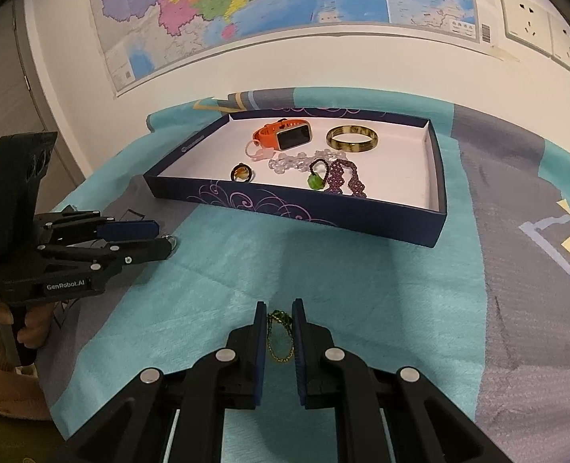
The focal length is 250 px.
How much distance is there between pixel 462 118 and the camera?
0.838ft

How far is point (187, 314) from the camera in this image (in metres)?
0.145

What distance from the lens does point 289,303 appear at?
0.464ft

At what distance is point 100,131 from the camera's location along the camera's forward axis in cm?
75.4

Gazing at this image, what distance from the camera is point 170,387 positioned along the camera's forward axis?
0.063 meters

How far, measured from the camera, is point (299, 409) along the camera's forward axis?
9.5cm

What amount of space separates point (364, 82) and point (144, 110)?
599 mm

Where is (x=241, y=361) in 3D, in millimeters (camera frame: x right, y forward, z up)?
(-15, 75, -45)

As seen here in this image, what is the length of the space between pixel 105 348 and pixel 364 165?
28.2 centimetres

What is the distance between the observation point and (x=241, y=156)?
288 millimetres

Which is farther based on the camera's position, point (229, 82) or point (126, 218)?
point (229, 82)

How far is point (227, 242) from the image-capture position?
18.8cm

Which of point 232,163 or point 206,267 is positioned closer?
point 206,267

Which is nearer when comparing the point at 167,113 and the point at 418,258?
the point at 418,258

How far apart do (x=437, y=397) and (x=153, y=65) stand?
28.07 inches

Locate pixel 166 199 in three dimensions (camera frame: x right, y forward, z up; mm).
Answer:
(-136, 257, 39)

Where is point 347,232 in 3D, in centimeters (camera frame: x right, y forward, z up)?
(4.5, 17.4, 0.0)

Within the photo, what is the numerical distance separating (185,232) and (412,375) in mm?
202

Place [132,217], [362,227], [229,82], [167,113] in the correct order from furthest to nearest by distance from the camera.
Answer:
[167,113]
[229,82]
[132,217]
[362,227]

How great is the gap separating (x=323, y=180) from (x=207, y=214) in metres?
0.110

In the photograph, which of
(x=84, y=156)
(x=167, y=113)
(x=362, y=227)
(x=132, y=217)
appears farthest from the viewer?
(x=84, y=156)

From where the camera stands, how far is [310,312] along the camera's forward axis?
135mm

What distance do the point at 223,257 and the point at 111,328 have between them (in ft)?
0.357
